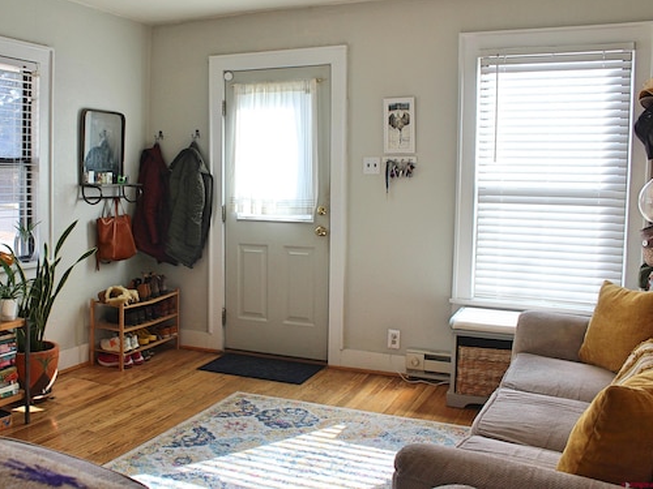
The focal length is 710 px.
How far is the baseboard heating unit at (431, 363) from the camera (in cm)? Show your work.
Edge pixels: (405, 361), (452, 366)
Real span ≈ 30.3 cm
Apparent span = √((452 − 405)² + (366 − 361)²) = 47 px
Depth = focal length × real span ÷ apparent span = 710 × 30.3 ÷ 47 = 457.7 cm
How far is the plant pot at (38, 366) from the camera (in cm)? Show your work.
Edge pixels: (42, 342), (42, 398)
Real span ≈ 31.7 cm
Apparent span = 398 − 342 = 56 px
Depth = focal length × real span ÷ apparent span = 710 × 31.7 ÷ 56 = 401.9 cm
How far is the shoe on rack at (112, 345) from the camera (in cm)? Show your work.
Edge pixels: (99, 344), (128, 344)
Real span ≈ 19.5 cm
Apparent span = 128 − 99 = 29 px
Depth = focal length × real span ÷ apparent span = 710 × 19.5 ÷ 29 = 477.4 cm
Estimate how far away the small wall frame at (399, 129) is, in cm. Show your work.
Edge pixels: (399, 97), (400, 154)
Real span ≈ 37.4 cm
Apparent span = √((400 − 399)² + (154 − 97)²) = 57 px
Depth = focal length × real span ÷ apparent span = 710 × 37.4 ÷ 57 = 465.9 cm
